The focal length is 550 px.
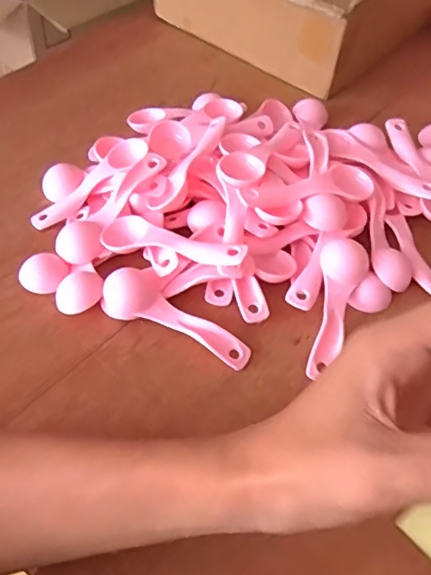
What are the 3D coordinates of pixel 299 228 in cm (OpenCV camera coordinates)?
(6.4, -4.5, 42.1)

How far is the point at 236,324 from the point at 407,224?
176mm

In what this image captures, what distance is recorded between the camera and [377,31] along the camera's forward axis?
0.57 meters

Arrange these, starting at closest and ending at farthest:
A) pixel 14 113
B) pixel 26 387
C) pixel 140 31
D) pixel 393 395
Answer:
pixel 393 395 < pixel 26 387 < pixel 14 113 < pixel 140 31

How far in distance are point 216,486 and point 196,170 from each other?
0.28 m

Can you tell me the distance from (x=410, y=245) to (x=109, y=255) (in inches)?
9.32

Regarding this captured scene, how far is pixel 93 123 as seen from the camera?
54.3cm

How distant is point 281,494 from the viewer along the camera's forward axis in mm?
204

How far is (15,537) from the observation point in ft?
0.79

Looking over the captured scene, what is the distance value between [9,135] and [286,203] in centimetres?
28.6

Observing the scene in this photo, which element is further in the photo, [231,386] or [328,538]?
[231,386]

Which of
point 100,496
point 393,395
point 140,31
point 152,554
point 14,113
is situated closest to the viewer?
point 393,395

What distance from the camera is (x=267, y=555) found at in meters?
0.29

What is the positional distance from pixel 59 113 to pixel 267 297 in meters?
0.31

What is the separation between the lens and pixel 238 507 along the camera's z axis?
0.709 feet

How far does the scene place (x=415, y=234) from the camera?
45.3 cm

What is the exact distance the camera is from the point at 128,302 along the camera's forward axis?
38.0 centimetres

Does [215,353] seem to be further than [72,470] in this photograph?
Yes

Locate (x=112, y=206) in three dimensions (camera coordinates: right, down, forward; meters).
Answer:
(-0.081, -0.064, 0.426)

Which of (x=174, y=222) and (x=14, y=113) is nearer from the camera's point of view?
(x=174, y=222)

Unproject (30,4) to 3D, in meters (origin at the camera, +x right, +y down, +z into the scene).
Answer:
(-0.584, -0.895, 1.711)

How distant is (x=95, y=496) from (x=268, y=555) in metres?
0.11

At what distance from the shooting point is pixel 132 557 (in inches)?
11.31
